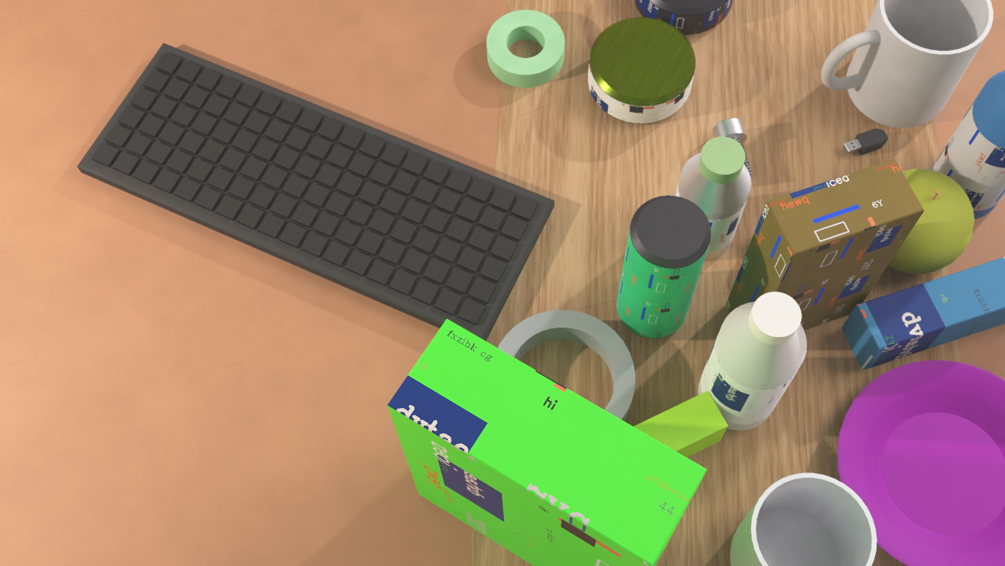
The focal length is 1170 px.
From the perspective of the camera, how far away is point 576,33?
3.241 ft

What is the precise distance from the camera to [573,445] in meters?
0.631

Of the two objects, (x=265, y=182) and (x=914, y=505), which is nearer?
(x=914, y=505)

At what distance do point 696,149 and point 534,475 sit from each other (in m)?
0.403

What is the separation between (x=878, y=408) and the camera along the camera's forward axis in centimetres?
83.6

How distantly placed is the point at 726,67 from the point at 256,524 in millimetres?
521

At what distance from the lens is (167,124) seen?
94.0cm

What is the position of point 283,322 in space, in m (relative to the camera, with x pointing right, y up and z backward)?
(-0.166, -0.030, -0.886)

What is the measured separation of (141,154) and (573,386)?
1.275 feet

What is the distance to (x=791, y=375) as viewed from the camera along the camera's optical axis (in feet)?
2.463

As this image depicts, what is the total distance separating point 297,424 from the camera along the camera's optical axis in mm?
854

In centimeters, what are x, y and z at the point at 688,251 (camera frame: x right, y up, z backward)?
(12.0, 2.0, -75.5)

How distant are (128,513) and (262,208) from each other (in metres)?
0.248

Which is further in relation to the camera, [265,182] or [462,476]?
[265,182]

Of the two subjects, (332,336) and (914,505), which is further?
(332,336)

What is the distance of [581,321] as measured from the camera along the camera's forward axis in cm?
85.6

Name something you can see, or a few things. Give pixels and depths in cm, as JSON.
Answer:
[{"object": "box", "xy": [535, 460], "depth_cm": 62.9}, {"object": "bottle", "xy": [754, 359], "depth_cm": 73.9}]

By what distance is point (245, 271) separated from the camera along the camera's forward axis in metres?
0.904
